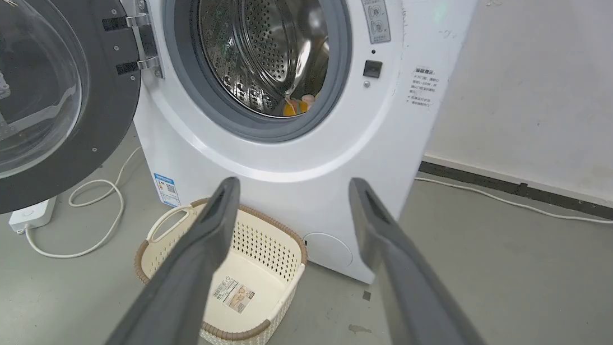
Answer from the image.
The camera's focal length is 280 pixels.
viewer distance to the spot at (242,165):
58 centimetres
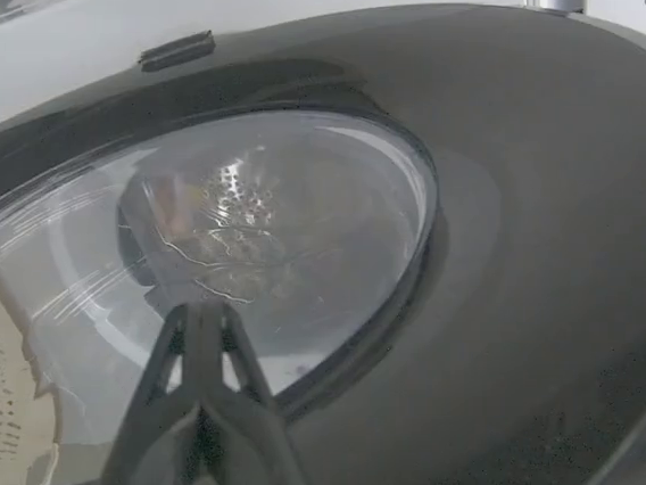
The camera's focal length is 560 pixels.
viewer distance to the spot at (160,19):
50 centimetres
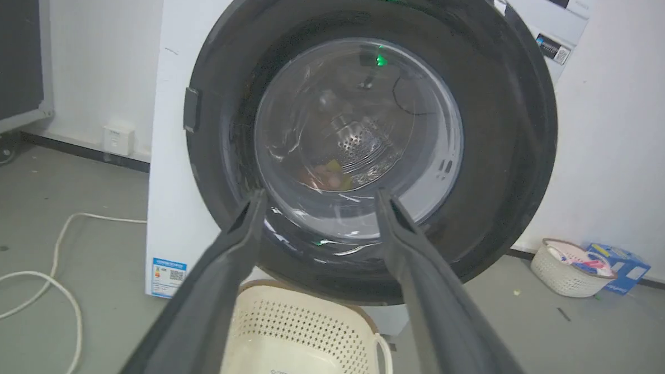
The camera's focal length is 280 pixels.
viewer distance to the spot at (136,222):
80 centimetres
